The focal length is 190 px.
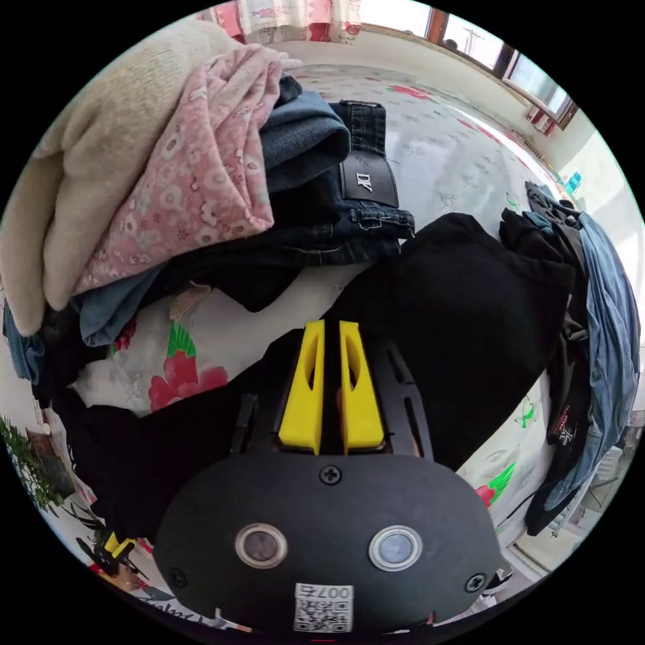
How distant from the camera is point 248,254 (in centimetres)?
14.6

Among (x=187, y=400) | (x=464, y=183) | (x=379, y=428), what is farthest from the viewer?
(x=464, y=183)

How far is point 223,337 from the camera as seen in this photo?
186 millimetres

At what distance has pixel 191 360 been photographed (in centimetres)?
18.1

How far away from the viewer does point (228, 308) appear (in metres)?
0.190

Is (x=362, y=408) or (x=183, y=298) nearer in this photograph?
(x=362, y=408)

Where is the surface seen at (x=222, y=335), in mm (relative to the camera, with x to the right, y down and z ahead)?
(-111, 7, 186)

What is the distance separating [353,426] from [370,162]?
22.1 centimetres

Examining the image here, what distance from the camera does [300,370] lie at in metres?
0.085

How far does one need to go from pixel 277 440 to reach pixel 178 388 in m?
0.196

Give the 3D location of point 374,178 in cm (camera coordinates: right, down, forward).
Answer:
(4.7, -14.4, 14.3)

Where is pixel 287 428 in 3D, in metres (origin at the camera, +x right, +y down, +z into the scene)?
(-0.014, 0.036, 0.062)

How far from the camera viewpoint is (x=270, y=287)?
0.182 meters

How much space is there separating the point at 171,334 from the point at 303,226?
7.77 inches

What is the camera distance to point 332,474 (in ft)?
0.152

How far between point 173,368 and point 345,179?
0.891ft

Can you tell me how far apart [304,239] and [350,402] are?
0.122m

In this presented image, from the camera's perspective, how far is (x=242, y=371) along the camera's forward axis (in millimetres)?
181

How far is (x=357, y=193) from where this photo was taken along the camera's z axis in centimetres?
13.9

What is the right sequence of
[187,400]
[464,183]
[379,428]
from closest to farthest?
[379,428] < [187,400] < [464,183]

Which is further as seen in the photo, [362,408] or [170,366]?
[170,366]

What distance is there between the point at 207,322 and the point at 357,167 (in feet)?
0.737

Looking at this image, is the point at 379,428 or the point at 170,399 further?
the point at 170,399
